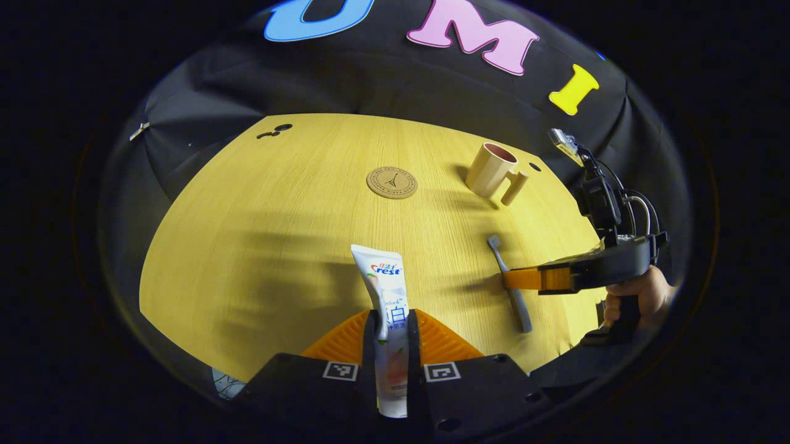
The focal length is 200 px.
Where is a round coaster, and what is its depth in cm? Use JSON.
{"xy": [390, 180], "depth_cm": 34.1}
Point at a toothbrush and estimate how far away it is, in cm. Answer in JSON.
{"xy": [495, 242], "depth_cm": 28.6}
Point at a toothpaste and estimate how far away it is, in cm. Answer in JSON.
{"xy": [379, 264], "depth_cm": 13.8}
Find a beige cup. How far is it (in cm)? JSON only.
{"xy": [495, 162], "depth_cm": 29.3}
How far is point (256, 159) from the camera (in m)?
0.314
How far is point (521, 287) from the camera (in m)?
0.195
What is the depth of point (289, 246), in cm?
22.7
